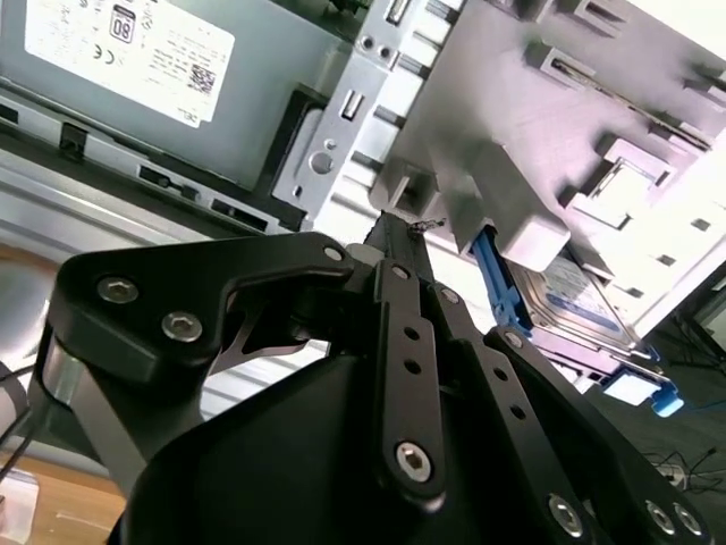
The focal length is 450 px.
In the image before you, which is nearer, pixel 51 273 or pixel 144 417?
pixel 144 417

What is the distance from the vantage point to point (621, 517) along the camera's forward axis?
79 millimetres

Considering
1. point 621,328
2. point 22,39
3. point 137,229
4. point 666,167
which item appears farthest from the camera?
point 137,229

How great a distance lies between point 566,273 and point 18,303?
465 millimetres

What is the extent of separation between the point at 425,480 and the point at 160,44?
7.46 inches

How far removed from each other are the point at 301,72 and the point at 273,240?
0.10 m

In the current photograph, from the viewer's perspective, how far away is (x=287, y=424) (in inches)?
2.72

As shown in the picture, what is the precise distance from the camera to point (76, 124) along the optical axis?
0.19 m

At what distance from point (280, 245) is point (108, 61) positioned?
0.454 feet

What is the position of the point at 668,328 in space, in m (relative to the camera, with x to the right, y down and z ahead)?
(0.936, 0.180, 1.353)

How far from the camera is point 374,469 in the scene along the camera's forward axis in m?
0.06

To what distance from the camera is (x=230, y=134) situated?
0.20 meters

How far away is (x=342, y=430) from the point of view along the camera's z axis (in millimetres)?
72

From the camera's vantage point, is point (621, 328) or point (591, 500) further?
point (621, 328)

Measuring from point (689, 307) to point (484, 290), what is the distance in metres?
1.23

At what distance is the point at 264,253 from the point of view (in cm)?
10.1

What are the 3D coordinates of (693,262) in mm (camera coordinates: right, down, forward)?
(301, -6, 402)

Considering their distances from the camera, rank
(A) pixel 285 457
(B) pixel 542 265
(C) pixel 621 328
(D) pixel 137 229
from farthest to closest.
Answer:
(D) pixel 137 229
(C) pixel 621 328
(B) pixel 542 265
(A) pixel 285 457

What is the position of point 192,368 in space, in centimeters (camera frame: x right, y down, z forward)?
(-2.6, 1.5, 6.9)

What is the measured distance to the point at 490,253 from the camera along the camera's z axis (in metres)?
0.32

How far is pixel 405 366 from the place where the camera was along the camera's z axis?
85 mm

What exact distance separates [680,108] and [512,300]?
206 millimetres

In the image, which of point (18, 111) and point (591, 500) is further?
point (18, 111)
